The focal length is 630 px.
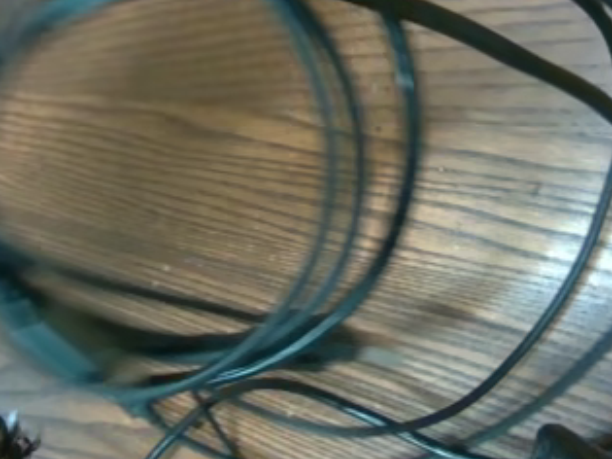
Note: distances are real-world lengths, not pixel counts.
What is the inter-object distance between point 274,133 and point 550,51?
122 mm

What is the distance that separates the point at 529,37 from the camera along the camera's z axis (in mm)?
239

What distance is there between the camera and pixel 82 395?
1.140 ft

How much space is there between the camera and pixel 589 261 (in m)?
0.224

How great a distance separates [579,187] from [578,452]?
0.531 ft

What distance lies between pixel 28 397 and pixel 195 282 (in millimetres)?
146

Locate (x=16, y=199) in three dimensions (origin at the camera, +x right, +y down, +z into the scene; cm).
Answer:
(-18.2, -1.9, 38.8)

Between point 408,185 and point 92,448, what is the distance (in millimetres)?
226

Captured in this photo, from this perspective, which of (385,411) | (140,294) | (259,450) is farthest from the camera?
(140,294)

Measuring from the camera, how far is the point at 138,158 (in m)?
0.337

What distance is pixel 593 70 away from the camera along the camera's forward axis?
0.227 metres

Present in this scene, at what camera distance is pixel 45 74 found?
38.1cm

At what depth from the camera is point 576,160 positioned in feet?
0.749

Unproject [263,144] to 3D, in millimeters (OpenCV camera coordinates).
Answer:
(-20, -40, 297)

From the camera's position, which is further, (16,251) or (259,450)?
(16,251)

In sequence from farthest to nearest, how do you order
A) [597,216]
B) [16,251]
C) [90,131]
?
[16,251], [90,131], [597,216]

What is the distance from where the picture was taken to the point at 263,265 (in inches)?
11.52

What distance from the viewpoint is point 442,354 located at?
0.248 meters

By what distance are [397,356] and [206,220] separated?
0.116 metres

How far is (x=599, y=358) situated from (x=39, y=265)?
0.303 metres

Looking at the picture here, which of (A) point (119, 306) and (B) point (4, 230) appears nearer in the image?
(A) point (119, 306)

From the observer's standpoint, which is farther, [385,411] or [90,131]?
[90,131]

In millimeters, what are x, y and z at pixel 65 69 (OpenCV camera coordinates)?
(-145, -96, 373)
